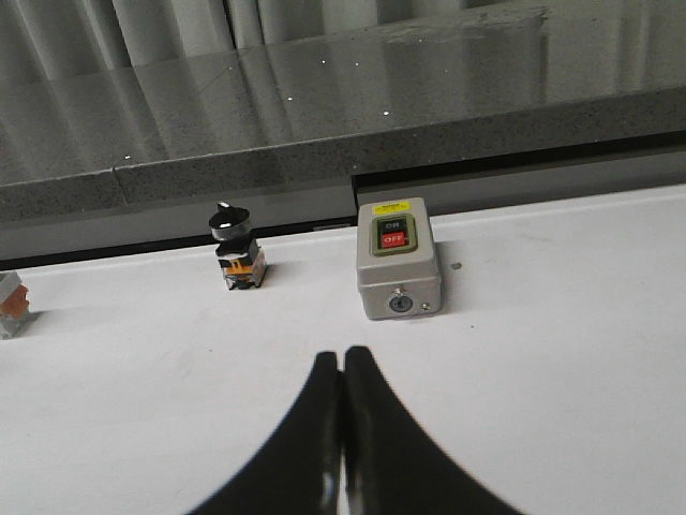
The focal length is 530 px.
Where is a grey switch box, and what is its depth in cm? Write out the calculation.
Pixel: (399, 276)
Edge pixels: (357, 264), (435, 253)
Size in pixels = √((435 − 357)² + (264 − 253)²) = 79 px
Physical size ≈ 5.6 cm
Distance from the camera = focal length × physical size ÷ size in pixels = 530 × 5.6 ÷ 79 = 37.6 cm
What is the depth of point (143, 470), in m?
0.314
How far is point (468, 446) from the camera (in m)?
0.289
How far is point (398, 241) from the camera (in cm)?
38.4
